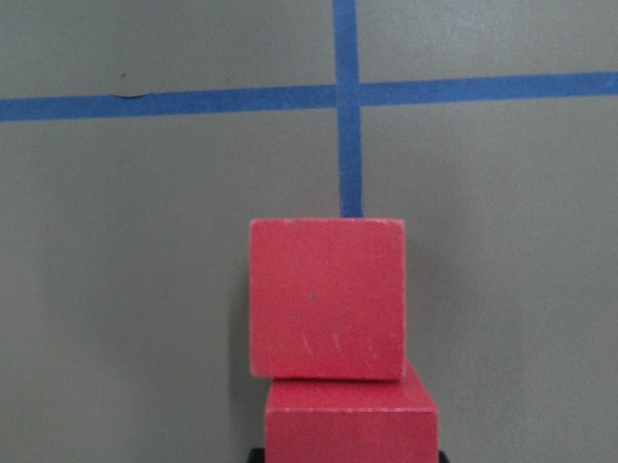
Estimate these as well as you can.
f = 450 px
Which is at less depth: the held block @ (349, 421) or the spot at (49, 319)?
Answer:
the held block @ (349, 421)
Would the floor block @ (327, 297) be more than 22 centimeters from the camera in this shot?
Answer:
nope
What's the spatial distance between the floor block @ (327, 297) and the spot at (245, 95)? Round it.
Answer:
10 centimeters
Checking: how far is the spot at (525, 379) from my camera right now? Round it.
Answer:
19 centimeters
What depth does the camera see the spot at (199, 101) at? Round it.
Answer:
20 centimeters
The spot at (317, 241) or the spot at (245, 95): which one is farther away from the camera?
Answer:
the spot at (245, 95)
